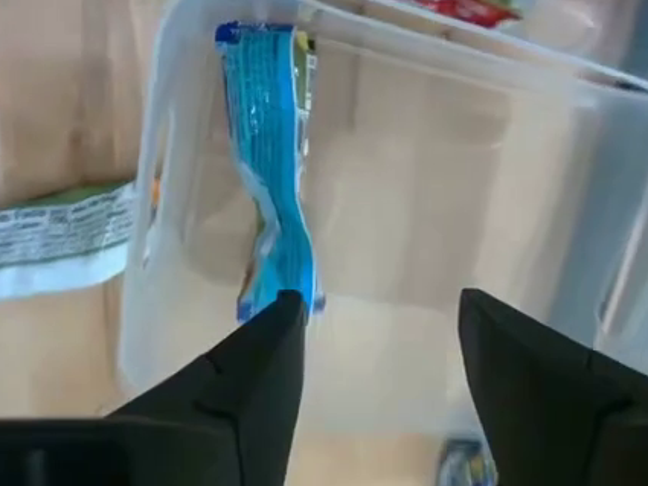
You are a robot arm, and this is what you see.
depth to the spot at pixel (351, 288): 25.2 centimeters
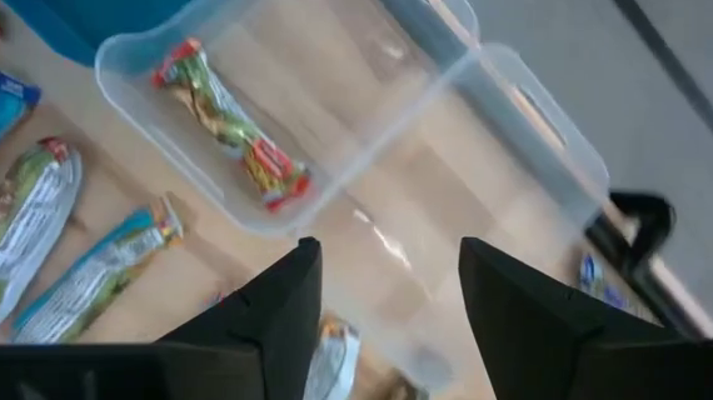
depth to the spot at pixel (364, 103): 31.9 centimeters
